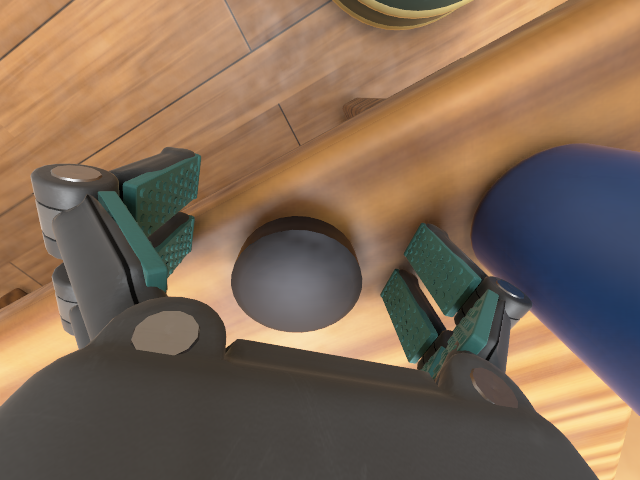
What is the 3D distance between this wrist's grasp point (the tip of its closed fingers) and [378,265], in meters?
0.045

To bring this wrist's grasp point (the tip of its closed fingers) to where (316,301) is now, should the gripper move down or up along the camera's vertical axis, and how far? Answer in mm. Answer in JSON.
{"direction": "down", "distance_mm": 32}

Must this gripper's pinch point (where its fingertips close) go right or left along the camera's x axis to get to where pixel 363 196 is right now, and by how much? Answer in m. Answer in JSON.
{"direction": "right", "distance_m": 0.028}

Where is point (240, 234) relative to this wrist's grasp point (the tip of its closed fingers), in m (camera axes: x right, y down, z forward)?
(-0.033, -0.002, 0.000)

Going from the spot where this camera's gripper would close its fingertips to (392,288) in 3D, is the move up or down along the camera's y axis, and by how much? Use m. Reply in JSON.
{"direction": "down", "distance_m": 0.028}

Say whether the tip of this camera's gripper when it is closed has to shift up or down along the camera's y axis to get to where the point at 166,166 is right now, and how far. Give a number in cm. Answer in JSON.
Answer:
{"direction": "up", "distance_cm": 2.4}

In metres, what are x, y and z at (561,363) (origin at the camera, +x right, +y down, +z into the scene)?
(0.188, 0.096, 0.198)

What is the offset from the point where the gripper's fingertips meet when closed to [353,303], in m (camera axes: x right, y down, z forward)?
(0.025, 0.035, 0.006)

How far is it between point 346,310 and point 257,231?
0.062 metres

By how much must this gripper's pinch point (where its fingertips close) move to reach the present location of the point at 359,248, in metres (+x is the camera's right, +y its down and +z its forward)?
(0.029, 0.006, 0.008)

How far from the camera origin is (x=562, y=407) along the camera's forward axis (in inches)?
9.13

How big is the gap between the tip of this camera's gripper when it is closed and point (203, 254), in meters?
0.055

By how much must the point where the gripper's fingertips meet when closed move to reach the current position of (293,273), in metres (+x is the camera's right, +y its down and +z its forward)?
(-0.005, 0.017, -0.008)

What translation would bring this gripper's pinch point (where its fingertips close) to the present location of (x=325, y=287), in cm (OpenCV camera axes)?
(1.0, 2.4, -0.3)

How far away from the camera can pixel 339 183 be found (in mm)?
119

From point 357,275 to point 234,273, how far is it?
0.060m

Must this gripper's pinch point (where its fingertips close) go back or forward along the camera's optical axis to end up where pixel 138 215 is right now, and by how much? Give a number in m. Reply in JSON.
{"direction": "back", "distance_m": 0.055}

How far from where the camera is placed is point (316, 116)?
0.780m

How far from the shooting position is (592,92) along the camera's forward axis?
10.5 centimetres

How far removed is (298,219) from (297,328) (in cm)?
6.1
